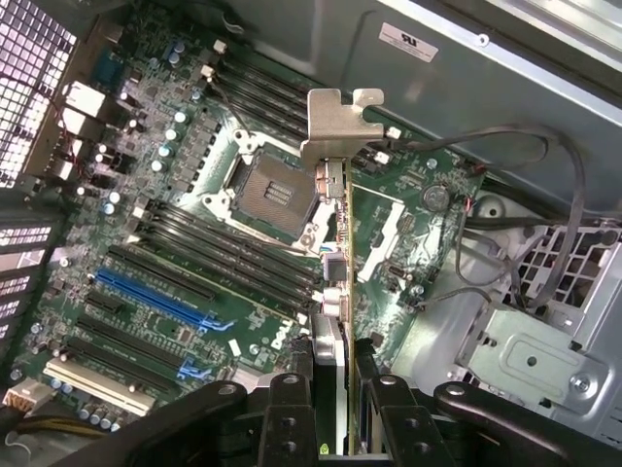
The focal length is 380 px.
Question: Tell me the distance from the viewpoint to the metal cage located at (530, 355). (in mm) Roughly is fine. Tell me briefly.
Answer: 233 mm from the camera.

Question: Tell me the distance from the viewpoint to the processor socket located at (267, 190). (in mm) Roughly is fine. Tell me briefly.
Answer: 300 mm from the camera.

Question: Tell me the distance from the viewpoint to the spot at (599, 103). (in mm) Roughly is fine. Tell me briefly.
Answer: 157 mm from the camera.

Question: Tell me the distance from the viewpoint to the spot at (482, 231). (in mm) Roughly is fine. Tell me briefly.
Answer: 326 mm from the camera.

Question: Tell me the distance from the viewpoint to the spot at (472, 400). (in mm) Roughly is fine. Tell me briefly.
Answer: 97 mm from the camera.

